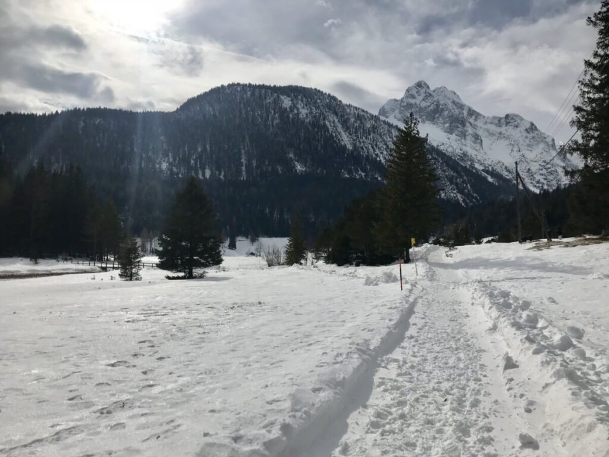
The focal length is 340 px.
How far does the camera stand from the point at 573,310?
9.38 m

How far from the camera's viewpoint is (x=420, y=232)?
31469mm

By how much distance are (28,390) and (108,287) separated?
60.1ft

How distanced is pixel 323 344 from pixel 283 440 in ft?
12.6

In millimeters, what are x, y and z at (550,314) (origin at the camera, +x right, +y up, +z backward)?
(6514, -2276, -9125)

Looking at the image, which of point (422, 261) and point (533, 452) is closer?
point (533, 452)

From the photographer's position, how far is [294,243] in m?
60.4

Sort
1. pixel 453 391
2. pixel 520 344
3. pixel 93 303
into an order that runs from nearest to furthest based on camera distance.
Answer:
1. pixel 453 391
2. pixel 520 344
3. pixel 93 303

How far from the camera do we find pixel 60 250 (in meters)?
68.3

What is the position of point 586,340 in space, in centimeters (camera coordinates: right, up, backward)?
(566, -224, -692)

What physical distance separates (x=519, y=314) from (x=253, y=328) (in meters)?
6.93

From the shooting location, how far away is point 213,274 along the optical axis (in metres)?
34.9

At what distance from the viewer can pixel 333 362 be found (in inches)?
240

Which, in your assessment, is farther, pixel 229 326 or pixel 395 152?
pixel 395 152

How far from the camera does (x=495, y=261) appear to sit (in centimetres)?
2520

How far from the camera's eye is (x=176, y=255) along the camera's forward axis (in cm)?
3033

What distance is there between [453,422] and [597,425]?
1485 mm

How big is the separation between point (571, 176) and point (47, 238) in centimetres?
7705

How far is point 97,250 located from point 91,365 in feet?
247

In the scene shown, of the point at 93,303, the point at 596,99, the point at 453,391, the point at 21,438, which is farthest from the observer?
the point at 596,99

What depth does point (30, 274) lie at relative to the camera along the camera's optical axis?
42.4 meters

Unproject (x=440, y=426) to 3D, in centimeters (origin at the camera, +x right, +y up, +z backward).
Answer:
(168, -244, -424)

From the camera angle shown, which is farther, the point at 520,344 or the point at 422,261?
the point at 422,261
